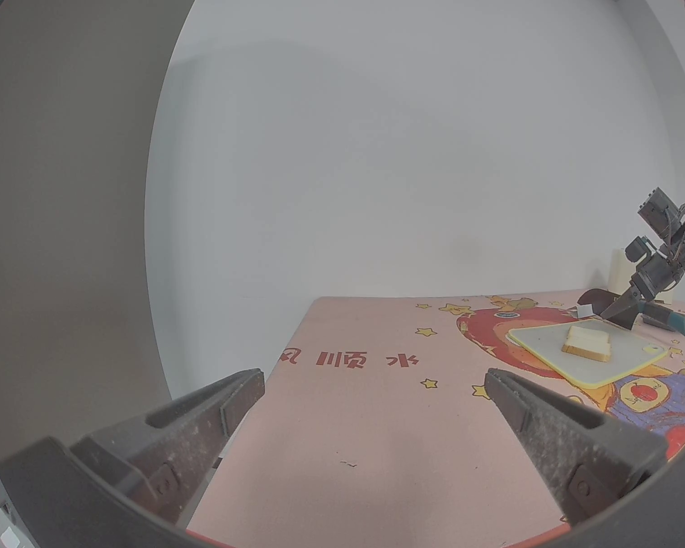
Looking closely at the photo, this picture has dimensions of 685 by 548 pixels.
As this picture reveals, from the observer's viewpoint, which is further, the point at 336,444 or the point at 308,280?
the point at 308,280

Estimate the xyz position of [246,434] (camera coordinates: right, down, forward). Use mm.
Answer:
(-86, 141, 180)

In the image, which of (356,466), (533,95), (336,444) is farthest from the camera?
(533,95)

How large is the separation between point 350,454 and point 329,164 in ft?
2.000

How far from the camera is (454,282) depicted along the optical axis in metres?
0.622

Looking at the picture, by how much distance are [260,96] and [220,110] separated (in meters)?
0.129

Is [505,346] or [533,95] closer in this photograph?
[505,346]

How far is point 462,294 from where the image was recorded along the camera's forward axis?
62.5 centimetres

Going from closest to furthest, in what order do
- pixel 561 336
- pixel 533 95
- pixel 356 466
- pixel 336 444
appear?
pixel 356 466, pixel 336 444, pixel 561 336, pixel 533 95

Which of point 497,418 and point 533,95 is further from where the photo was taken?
point 533,95

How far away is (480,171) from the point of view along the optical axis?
1.882 feet

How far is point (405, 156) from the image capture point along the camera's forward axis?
0.578m

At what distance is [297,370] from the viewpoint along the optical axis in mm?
290

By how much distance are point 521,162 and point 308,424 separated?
0.837 meters

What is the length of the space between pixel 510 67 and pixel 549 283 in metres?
0.763

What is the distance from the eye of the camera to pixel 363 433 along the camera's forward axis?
18.5cm

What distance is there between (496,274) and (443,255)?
0.609 feet

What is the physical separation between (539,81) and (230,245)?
1177mm

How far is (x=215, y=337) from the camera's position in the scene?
26.36 inches

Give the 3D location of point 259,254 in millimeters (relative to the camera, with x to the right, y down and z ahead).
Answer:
(-226, -52, 629)

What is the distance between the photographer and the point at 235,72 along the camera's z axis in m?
0.548

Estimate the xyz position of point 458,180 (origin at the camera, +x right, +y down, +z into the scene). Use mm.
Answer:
(321, -260, 582)

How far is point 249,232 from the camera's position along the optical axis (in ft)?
2.039
